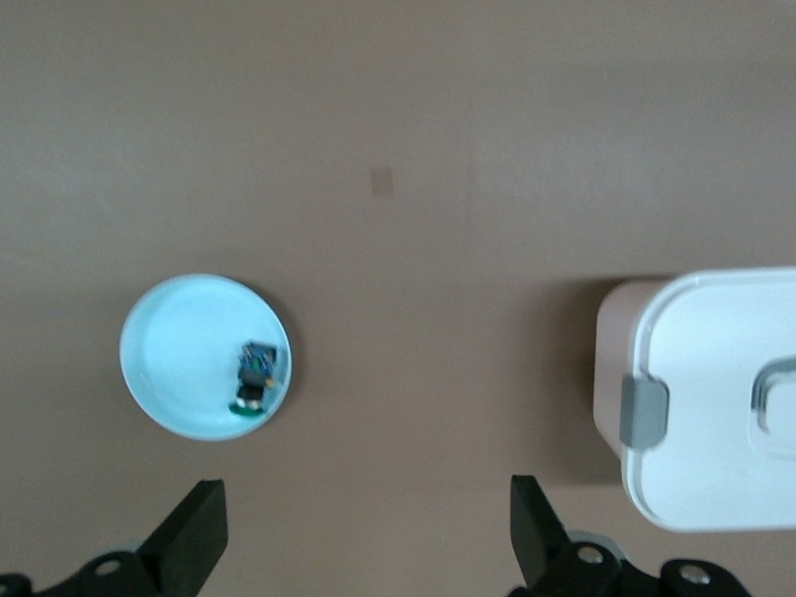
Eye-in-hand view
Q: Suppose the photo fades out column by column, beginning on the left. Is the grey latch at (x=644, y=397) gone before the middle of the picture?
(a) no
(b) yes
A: (a) no
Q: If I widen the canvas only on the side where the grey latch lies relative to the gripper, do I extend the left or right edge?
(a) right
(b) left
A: (a) right
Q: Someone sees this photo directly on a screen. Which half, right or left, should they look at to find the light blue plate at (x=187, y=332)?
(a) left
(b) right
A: (a) left
